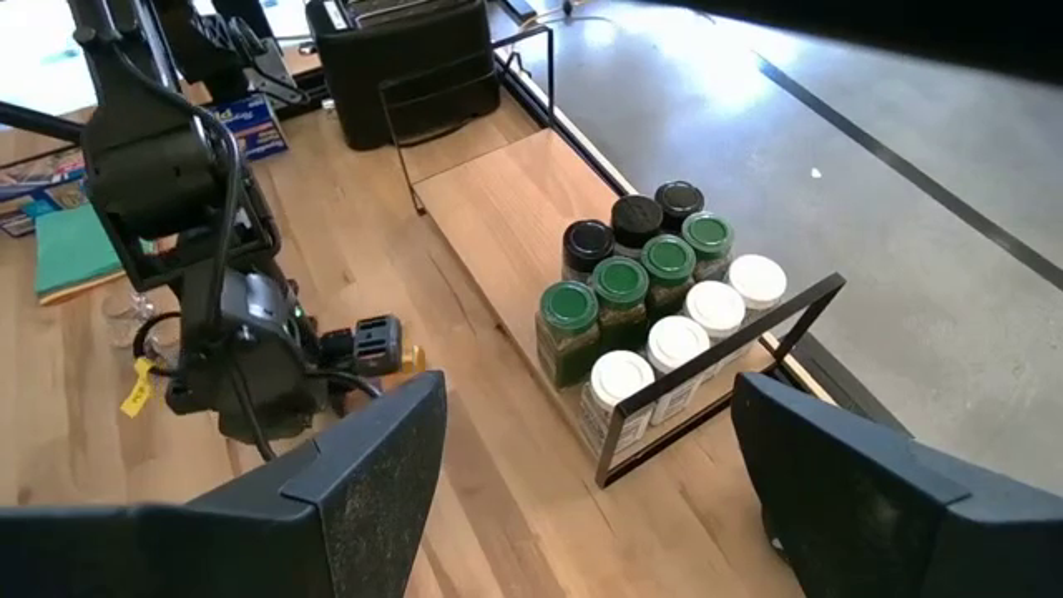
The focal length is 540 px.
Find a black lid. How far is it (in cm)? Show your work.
Position in the image: (636, 210)
Opposite edges: (612, 220), (661, 220)
Size in pixels = 661 - 612 = 49 px
Actual size ~ 4.2 cm
Depth = focal length * actual size / size in pixels = 540 * 4.2 / 49 = 46.3 cm
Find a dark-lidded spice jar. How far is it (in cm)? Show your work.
Position in the image: (618, 281)
Opposite edges: (600, 305), (643, 301)
Size in pixels = sqrt((643 - 600)**2 + (305 - 301)**2) = 43 px
Actual size ~ 3.3 cm
Depth = focal length * actual size / size in pixels = 540 * 3.3 / 43 = 41.4 cm
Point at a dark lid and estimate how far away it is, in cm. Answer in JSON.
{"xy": [681, 198], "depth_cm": 47.3}
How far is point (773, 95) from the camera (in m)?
2.076
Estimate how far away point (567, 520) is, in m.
0.469
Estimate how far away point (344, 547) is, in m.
0.064
